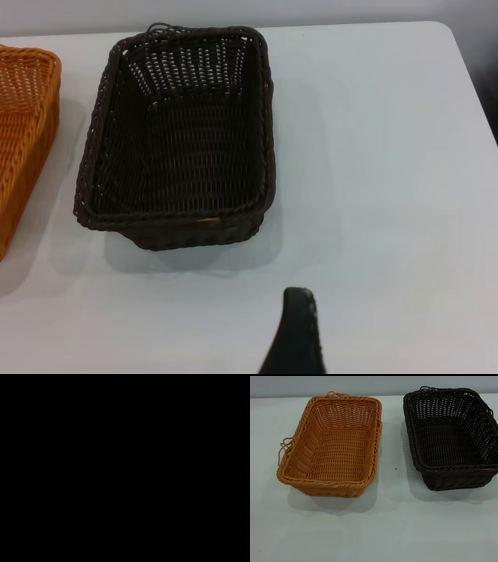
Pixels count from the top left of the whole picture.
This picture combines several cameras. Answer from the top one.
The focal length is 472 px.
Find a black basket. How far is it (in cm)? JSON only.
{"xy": [184, 132], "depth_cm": 59.0}
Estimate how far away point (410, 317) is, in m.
0.463
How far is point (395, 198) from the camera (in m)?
0.535
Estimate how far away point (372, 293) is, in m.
0.478
